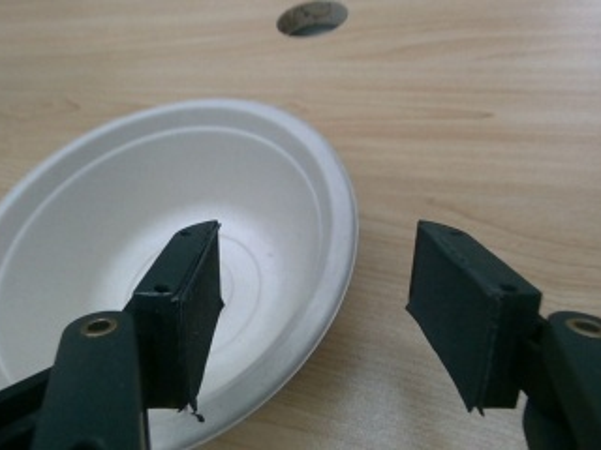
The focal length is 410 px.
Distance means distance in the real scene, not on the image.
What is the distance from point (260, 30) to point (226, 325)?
0.22 m

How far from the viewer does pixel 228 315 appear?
158 millimetres

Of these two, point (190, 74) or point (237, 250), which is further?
point (190, 74)

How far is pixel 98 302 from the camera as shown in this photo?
6.37 inches

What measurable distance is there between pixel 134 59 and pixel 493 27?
9.47 inches

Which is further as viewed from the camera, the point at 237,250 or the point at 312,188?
the point at 237,250

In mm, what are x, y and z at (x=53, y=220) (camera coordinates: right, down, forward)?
(-96, -2, 153)

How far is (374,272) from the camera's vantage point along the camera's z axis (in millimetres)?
161

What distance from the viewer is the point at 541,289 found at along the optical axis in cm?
14.8

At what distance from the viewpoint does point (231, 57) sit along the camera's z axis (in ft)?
0.89

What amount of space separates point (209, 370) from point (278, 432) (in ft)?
0.11

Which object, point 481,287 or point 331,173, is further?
point 331,173

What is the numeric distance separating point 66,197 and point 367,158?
132mm

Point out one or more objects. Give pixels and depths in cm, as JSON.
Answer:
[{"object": "white paper bowl", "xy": [119, 233], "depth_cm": 17.2}]

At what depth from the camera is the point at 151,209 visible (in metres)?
0.18

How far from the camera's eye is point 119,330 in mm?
63

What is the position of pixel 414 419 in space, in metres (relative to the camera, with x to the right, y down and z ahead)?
(0.035, 0.061, 0.129)

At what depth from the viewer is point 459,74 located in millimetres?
224
